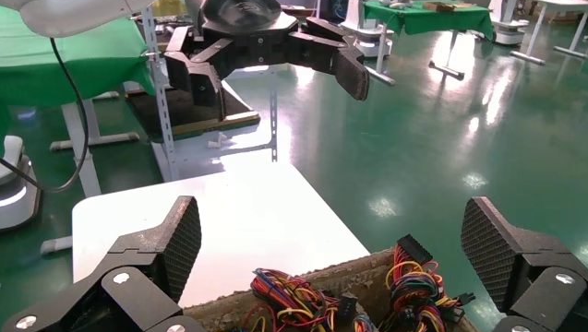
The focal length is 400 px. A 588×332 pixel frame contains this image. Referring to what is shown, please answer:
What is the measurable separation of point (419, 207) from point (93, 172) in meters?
1.59

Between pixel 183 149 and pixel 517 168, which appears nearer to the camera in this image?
pixel 183 149

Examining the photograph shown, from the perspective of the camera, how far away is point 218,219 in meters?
0.96

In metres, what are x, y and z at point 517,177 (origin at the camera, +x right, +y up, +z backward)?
(1.385, -0.071, -2.448)

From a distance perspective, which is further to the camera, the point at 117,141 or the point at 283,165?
the point at 117,141

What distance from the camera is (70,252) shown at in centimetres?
170.8

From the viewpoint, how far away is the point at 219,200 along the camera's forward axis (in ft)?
3.35

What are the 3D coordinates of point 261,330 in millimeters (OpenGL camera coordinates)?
(-33, -171, -410)

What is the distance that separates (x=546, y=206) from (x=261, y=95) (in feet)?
7.60

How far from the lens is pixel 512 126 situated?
10.127 ft

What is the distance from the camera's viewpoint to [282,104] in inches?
135.21

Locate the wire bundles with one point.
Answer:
(298, 314)

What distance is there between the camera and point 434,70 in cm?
419.3

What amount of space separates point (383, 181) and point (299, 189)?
1420 millimetres

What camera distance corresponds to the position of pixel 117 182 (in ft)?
7.05

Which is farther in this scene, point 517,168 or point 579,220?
point 517,168

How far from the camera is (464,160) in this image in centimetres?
259.7

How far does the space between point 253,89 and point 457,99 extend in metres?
1.81
